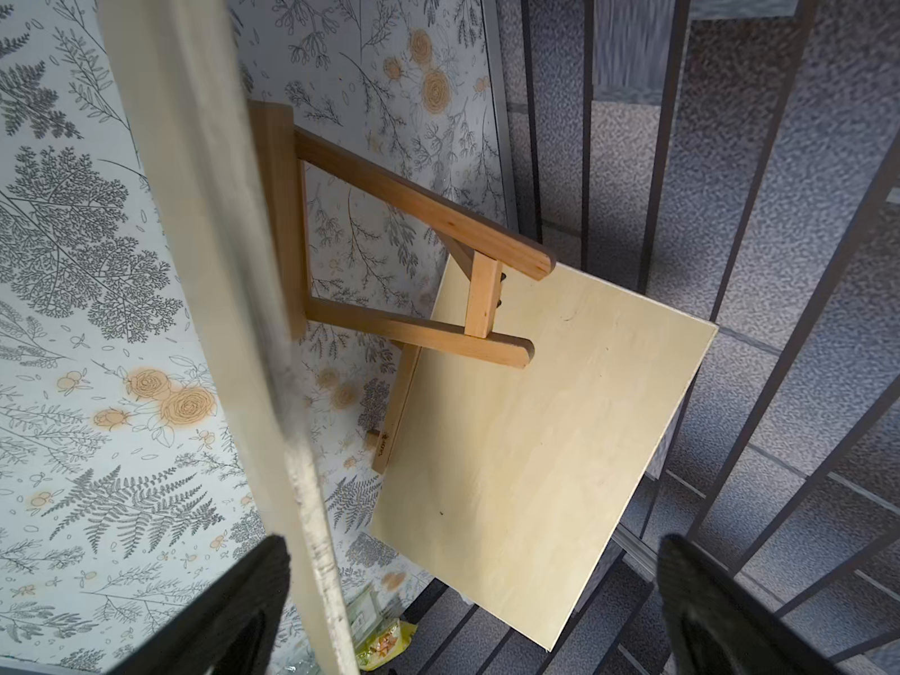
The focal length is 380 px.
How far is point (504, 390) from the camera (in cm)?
46.3
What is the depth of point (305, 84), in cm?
33.4
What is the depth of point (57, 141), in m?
0.25
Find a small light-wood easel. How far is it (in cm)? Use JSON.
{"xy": [484, 247], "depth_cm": 26.0}
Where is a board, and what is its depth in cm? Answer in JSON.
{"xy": [521, 453], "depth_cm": 47.0}
